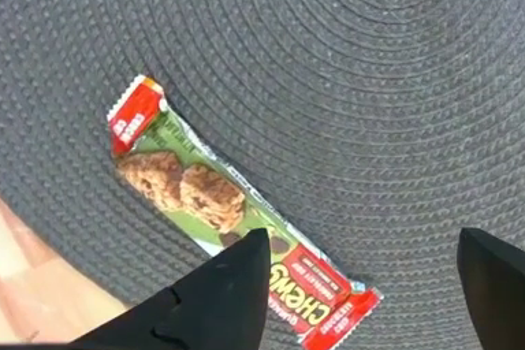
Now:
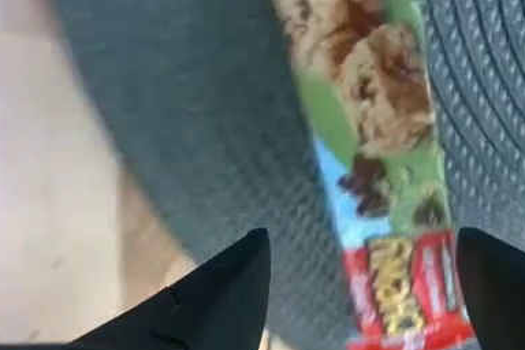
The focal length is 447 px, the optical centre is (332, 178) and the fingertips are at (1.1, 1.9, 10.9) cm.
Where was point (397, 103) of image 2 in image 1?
[219, 200]
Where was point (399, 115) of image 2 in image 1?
[225, 205]
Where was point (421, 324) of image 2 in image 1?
[328, 308]
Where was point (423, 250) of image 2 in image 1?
[293, 266]
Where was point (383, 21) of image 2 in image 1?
[184, 168]
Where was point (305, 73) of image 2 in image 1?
[167, 211]
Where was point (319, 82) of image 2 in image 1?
[176, 211]
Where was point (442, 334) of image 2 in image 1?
[355, 308]
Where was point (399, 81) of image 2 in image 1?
[213, 189]
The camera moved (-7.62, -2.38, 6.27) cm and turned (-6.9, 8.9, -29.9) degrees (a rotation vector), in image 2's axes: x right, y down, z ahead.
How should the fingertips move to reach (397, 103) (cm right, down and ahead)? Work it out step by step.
In image 1: (219, 200)
Lens distortion: small
Corrected for the turn = (219, 200) rotated by (6.9, -8.9, 29.9) degrees = (162, 67)
Disparity in x = 162 - 397 = -235 px
Pixels from centre = 162 - 332 = -170 px
Depth = (focal length * move right - pixels from centre * move ahead) / disparity = (447 * (-7.62) - (-170) * 6.27) / (-235) = (-3406.14 - (-1065.9)) / (-235) = -2340.24 / (-235) = 10.0 cm
Right of the camera = (x - centre x) * depth / focal length = (397 - 332) * 10.0 / 447 = 1.5 cm
Down from the camera = (y - centre y) * depth / focal length = (103 - 178) * 10.0 / 447 = -1.7 cm
Offset = (right, down, depth) - fingertips = (1.5, -1.7, 10.0) - (1.1, 1.9, 10.9) = (0.4, -3.6, -0.9) cm
Would closing now pinch that exact spot? no
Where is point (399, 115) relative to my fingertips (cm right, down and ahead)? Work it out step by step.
In image 1: (225, 205)
Lens distortion: small
Corrected for the turn = (225, 205) rotated by (6.9, -8.9, 29.9) degrees = (165, 75)
Disparity in x = 165 - 399 = -234 px
Pixels from centre = 165 - 332 = -167 px
Depth = (focal length * move right - pixels from centre * move ahead) / disparity = (447 * (-7.62) - (-167) * 6.27) / (-234) = (-3406.14 - (-1047.09)) / (-234) = -2359.05 / (-234) = 10.1 cm
Right of the camera = (x - centre x) * depth / focal length = (399 - 332) * 10.1 / 447 = 1.5 cm
Down from the camera = (y - centre y) * depth / focal length = (115 - 178) * 10.1 / 447 = -1.4 cm
Offset = (right, down, depth) - fingertips = (1.5, -1.4, 10.1) - (1.1, 1.9, 10.9) = (0.4, -3.3, -0.8) cm
Would closing now pinch that exact spot? no
